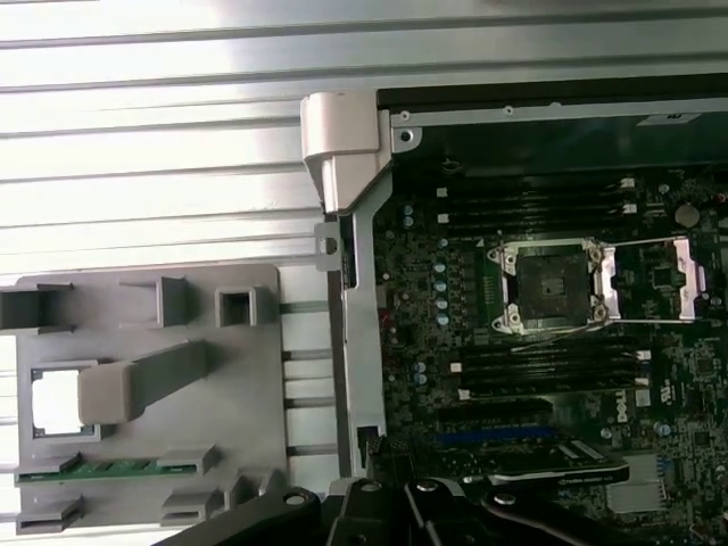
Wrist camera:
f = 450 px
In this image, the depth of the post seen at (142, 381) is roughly 24.9 centimeters.
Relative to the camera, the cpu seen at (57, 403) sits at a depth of 35.3 centimeters.
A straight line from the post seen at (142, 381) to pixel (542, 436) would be 28.3 centimeters long.
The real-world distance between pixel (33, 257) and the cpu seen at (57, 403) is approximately 12.5 centimeters.
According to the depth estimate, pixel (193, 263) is 38.0 centimeters from the camera.
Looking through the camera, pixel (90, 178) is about 38.1 centimeters away.
